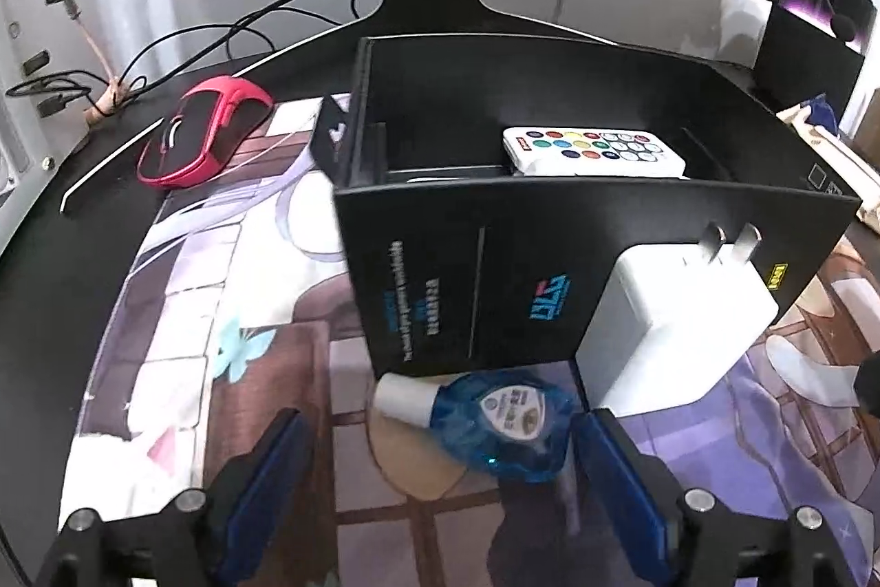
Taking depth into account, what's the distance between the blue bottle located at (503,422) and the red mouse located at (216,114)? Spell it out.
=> twenty-two centimetres
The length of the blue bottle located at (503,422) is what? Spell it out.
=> six centimetres
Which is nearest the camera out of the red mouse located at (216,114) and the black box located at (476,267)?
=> the black box
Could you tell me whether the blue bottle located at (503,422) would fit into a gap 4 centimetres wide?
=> yep
